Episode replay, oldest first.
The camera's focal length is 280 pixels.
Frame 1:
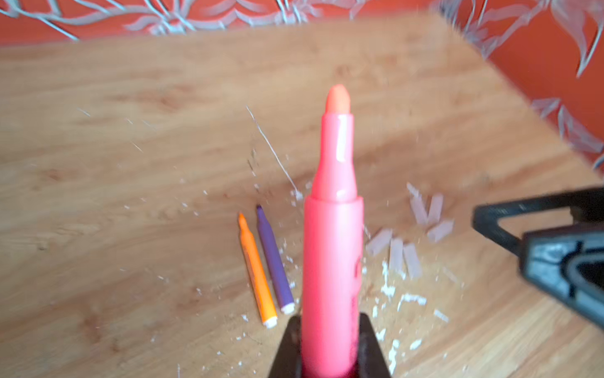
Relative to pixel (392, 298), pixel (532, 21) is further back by 239 mm.
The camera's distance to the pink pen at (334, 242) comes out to 65 mm.
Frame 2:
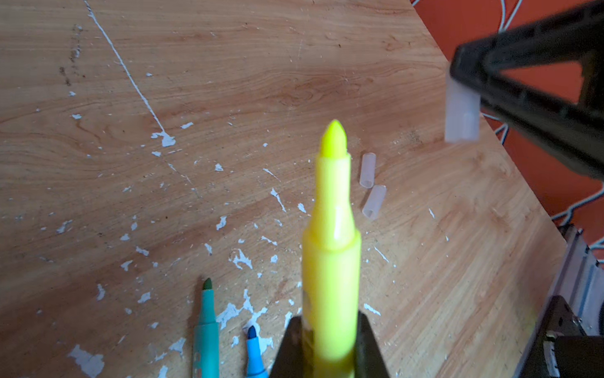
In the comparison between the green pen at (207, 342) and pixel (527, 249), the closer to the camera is the green pen at (207, 342).
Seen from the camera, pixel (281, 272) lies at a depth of 231 mm.
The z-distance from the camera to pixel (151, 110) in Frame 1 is 419 mm.
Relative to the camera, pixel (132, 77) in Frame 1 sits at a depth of 445 mm.
